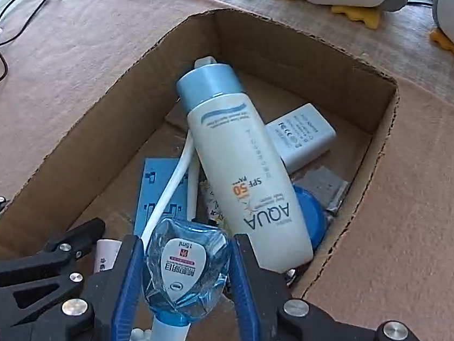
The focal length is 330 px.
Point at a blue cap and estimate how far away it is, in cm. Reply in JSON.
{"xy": [208, 81], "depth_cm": 21.6}
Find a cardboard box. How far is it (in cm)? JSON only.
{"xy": [91, 174], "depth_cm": 24.0}
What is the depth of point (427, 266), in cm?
18.1
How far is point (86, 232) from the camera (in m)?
0.210
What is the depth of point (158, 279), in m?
0.106
